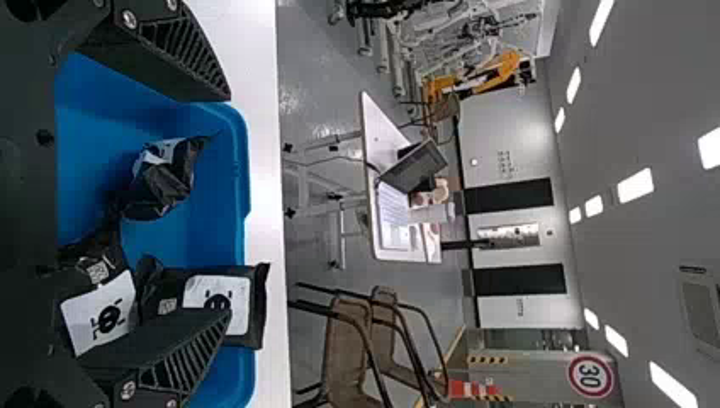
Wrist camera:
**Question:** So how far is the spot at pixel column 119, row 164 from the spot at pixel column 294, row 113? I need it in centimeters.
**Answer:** roughly 197 cm

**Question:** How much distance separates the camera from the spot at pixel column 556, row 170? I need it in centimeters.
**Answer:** roughly 804 cm

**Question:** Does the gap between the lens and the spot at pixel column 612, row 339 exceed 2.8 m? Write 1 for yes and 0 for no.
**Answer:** 1

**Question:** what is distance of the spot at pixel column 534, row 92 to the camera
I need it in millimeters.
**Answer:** roughly 8109 mm

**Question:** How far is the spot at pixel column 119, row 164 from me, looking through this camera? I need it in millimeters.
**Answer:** roughly 361 mm

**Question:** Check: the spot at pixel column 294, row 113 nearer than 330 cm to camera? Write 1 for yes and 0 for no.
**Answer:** 1

